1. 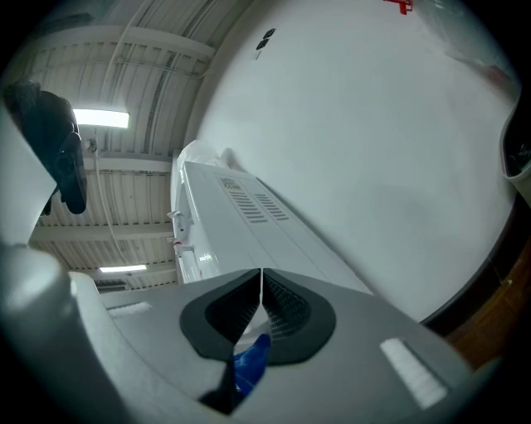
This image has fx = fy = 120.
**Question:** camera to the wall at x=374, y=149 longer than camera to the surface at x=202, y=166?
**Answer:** No.

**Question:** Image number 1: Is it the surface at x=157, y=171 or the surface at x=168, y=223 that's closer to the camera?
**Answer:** The surface at x=157, y=171.

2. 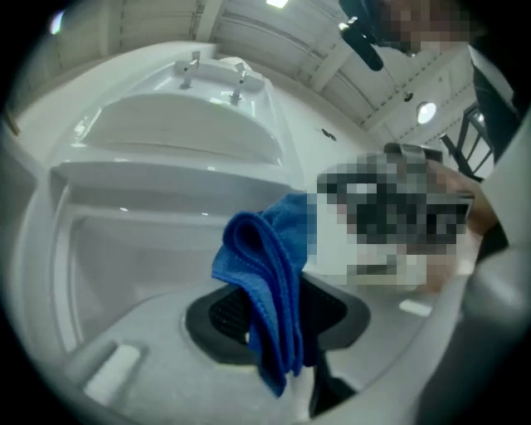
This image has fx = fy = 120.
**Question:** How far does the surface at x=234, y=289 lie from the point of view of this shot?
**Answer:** 0.068 metres.

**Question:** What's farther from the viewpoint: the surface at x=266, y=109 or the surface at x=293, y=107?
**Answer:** The surface at x=293, y=107.

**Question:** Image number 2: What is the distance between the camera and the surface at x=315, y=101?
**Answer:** 1.441 metres.

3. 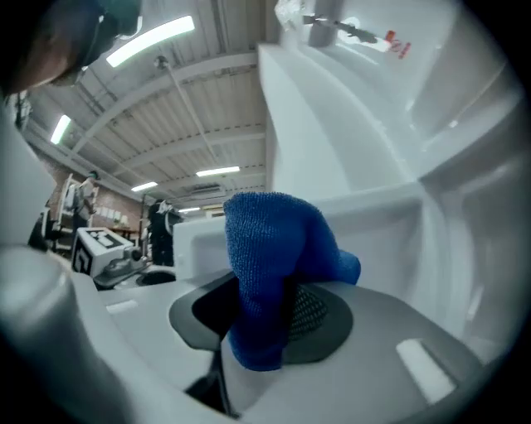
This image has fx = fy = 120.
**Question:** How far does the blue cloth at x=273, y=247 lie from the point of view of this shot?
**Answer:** 0.076 metres.

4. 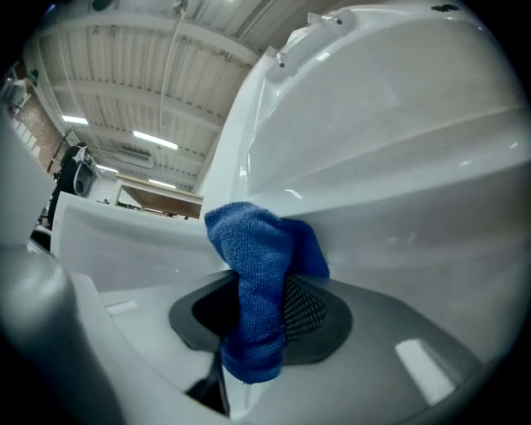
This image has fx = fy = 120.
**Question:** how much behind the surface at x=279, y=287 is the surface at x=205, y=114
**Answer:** 2.086 metres.

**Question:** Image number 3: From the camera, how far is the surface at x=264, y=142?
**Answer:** 2.990 metres.

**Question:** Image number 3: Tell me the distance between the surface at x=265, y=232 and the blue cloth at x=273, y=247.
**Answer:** 0.011 metres.

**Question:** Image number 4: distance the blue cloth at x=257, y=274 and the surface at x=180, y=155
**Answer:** 4.242 metres.

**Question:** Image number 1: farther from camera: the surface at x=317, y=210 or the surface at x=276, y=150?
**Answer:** The surface at x=276, y=150.

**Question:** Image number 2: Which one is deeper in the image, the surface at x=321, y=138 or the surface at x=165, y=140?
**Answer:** The surface at x=321, y=138.

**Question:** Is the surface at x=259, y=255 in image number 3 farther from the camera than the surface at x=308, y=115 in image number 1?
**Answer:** No.

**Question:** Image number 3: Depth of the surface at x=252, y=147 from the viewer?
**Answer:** 3.148 metres.

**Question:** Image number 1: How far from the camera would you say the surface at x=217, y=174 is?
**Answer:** 0.346 metres.

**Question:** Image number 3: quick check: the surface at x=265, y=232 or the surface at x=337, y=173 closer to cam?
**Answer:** The surface at x=265, y=232.

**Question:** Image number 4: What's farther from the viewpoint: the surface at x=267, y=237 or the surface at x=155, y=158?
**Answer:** The surface at x=155, y=158.

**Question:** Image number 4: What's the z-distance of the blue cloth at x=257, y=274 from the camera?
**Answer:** 0.078 metres.

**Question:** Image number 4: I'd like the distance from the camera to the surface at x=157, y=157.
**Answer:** 3.091 metres.

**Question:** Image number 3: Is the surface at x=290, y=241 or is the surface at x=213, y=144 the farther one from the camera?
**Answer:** The surface at x=213, y=144.

